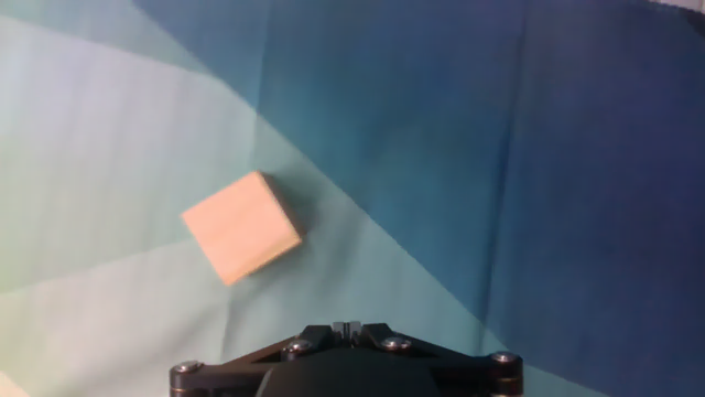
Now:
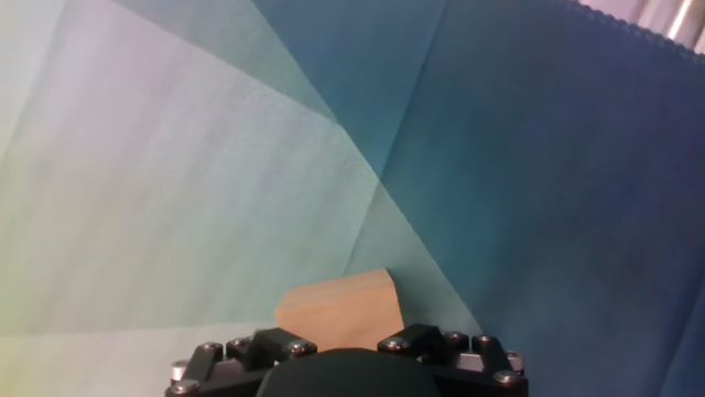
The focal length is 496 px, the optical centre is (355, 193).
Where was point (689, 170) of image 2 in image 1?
[484, 54]
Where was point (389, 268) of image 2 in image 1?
[277, 173]
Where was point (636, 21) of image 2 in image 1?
out of view
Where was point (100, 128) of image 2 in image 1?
[39, 120]
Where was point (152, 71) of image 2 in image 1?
[67, 69]
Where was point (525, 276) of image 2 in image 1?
[381, 159]
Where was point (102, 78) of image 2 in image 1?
[32, 83]
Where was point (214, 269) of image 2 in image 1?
[148, 206]
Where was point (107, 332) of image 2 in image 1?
[79, 270]
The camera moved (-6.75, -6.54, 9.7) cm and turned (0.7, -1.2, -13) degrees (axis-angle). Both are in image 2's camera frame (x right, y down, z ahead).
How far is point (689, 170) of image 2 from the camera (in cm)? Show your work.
In image 1: (484, 54)
Lens distortion: small
Without the rotation = (484, 54) rotated by (-0.7, 1.2, 13) degrees = (522, 93)
Parallax in x = 522 - 689 = -167 px
Pixels from centre = 522 - 355 = 167 px
Depth = (focal length × move right - pixels from centre × move ahead) / parallax = (496 × (-6.75) - 167 × 9.7) / (-167) = (-3348 - 1619.9) / (-167) = -4967.9 / (-167) = 29.7 cm
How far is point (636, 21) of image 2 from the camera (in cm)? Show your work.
In image 1: out of view, so can't triangulate
Estimated depth ≈ 30.2 cm
